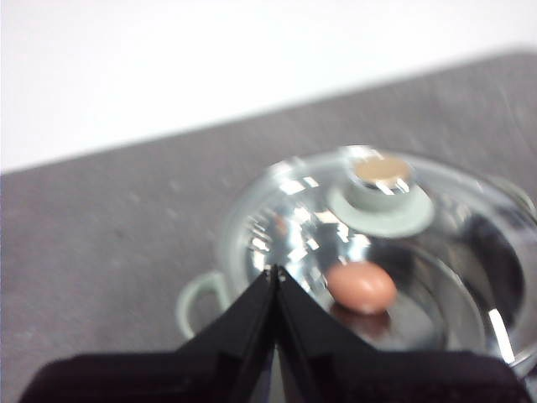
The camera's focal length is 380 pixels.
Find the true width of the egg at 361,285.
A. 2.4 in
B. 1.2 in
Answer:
A
